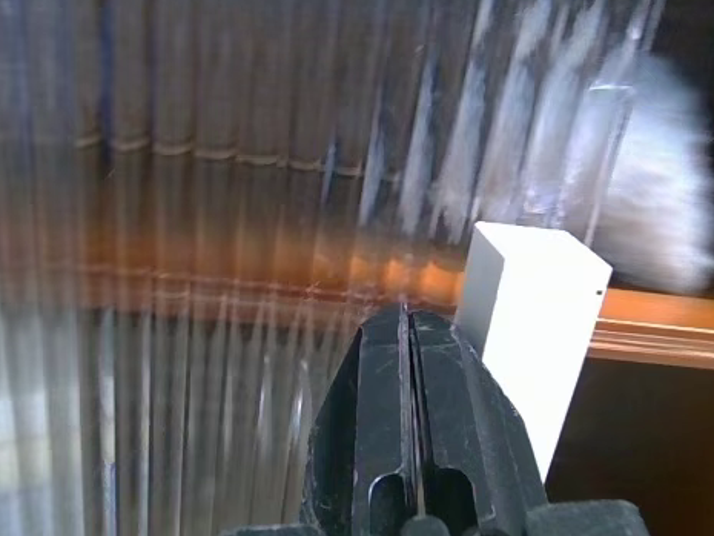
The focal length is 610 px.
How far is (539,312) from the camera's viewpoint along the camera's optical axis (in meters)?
0.109

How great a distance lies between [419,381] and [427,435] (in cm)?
1.0

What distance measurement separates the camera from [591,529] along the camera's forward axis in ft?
0.218

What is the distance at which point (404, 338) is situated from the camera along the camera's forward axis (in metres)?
0.095

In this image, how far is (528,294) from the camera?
0.109 m

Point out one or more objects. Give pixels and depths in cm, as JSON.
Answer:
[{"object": "white handle", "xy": [535, 326], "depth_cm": 10.9}]

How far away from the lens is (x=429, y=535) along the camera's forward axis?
0.216 feet

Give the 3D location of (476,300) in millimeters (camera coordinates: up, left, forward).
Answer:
(-6, -23, 117)

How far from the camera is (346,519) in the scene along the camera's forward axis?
6.9 cm

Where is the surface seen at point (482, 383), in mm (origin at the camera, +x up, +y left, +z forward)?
(-17, -18, 88)

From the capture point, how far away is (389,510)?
7.1cm

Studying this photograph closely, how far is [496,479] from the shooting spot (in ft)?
0.236

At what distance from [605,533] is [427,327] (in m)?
0.039
